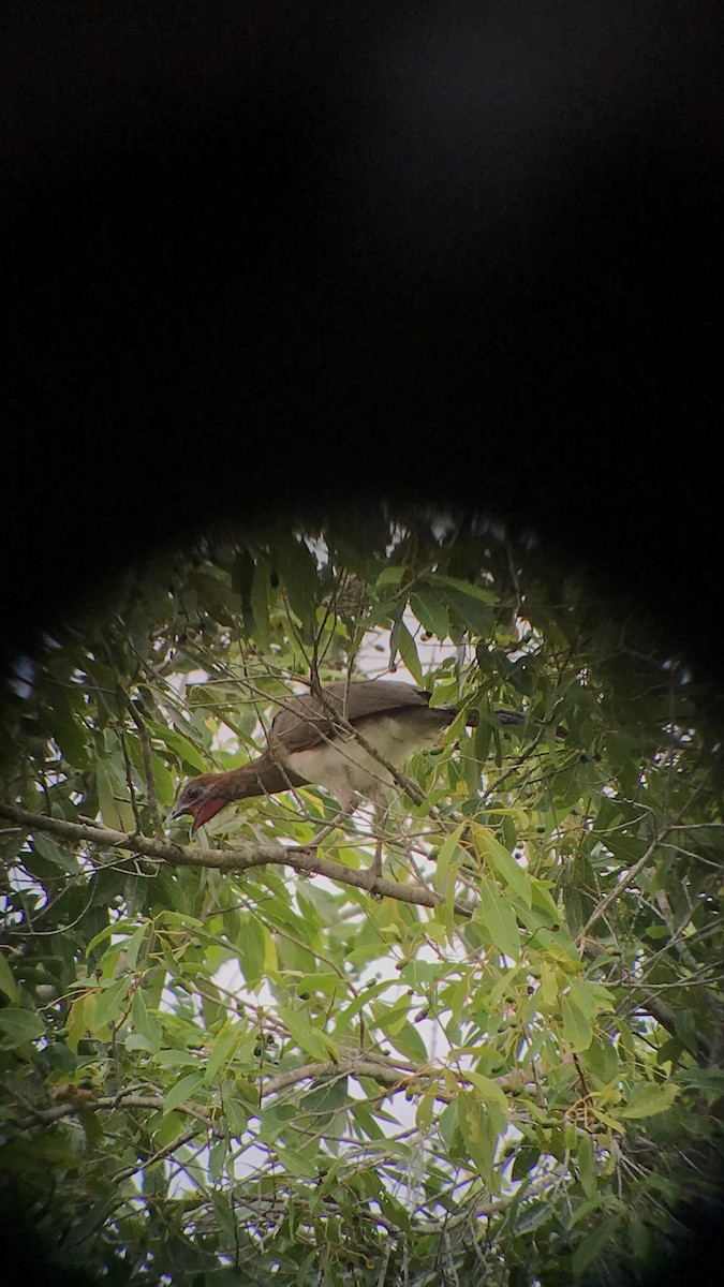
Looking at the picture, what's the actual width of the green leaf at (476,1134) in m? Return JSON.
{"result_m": 0.04}
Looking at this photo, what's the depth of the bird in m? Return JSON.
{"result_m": 2.17}
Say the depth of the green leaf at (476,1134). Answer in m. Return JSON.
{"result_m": 1.88}
